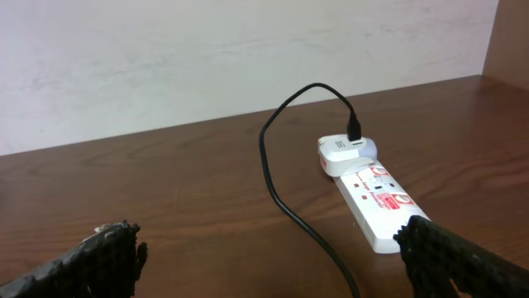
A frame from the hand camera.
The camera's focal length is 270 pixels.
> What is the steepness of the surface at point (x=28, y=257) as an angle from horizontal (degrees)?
0
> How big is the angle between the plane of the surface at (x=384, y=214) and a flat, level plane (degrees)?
1
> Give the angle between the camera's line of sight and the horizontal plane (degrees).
31
